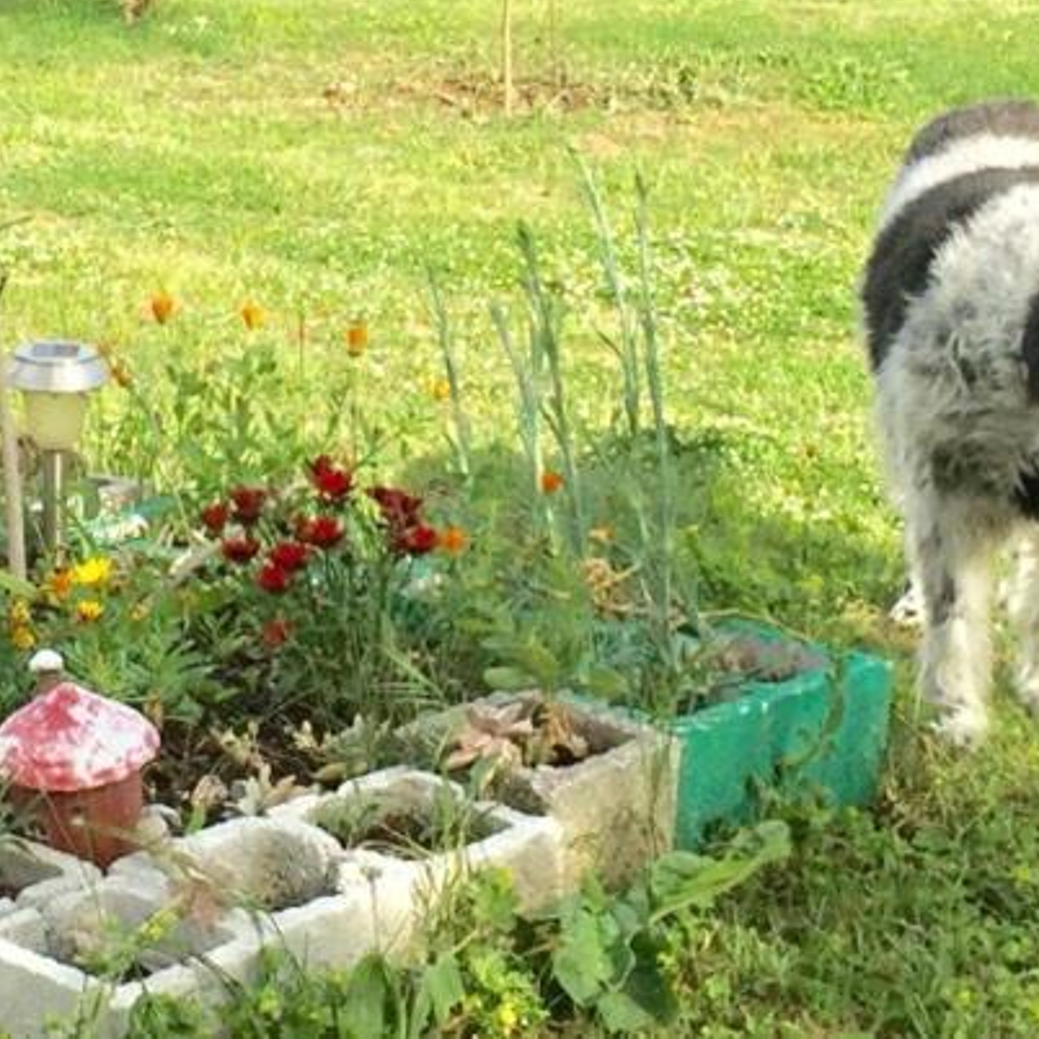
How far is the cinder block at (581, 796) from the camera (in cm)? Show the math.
Edges: (470, 701), (665, 853)
Actual size ≈ 36.0 cm
Apparent size = √((665 − 470)² + (853 − 701)²) = 247 px
Focal length ≈ 2740 px
Distance from the camera = focal length × actual size / apparent size = 2740 × 36.0 / 247 = 399.4 cm
